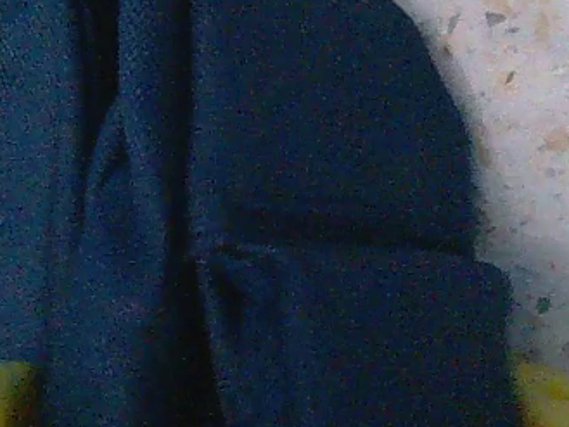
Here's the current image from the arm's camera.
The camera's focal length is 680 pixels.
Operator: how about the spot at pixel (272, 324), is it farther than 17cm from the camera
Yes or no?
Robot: No.
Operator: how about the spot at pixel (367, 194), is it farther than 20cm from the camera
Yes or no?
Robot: No.
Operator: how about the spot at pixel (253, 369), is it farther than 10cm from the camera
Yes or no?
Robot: No.
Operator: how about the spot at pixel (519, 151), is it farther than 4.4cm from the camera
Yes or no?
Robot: Yes.
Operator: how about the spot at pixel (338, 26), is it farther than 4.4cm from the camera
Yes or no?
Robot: Yes.
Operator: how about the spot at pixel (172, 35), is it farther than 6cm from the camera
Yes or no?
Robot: Yes.
